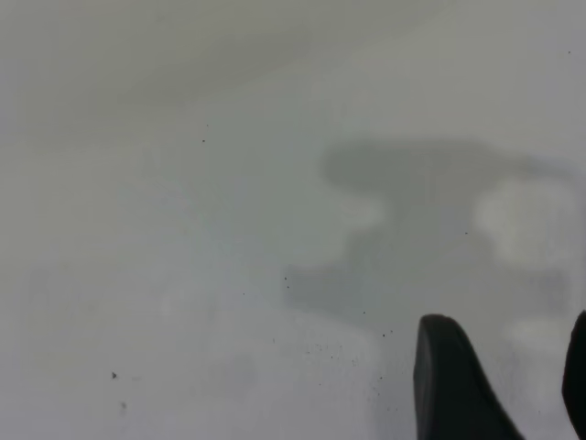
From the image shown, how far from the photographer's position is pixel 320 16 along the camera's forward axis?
1.083 feet

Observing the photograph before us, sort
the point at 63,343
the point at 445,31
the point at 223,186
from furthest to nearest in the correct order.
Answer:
the point at 63,343 > the point at 223,186 > the point at 445,31

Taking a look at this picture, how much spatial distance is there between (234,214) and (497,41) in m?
0.18

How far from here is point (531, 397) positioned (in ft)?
1.06

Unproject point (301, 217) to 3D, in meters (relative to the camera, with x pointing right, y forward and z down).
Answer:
(0.001, 0.341, -0.006)

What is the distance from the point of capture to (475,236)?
32.3 centimetres

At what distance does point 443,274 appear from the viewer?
32.8 centimetres

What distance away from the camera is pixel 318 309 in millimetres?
344

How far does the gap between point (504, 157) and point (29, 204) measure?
0.30m

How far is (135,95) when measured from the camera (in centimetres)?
35.5

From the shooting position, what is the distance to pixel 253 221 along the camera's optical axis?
1.138ft

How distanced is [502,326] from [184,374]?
198 mm

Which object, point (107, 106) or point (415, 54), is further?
point (107, 106)

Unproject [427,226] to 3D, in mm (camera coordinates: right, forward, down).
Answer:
(75, 328, 0)

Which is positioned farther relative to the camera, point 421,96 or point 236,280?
point 236,280

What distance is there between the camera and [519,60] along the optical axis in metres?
0.31

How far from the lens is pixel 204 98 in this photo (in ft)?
1.14

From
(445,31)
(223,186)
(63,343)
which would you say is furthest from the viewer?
(63,343)

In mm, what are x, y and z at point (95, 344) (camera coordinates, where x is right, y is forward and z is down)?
(-134, 373, 78)

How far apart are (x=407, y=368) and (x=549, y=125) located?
16.1cm

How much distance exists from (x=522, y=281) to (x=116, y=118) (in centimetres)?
26.5

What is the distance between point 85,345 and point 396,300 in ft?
0.68
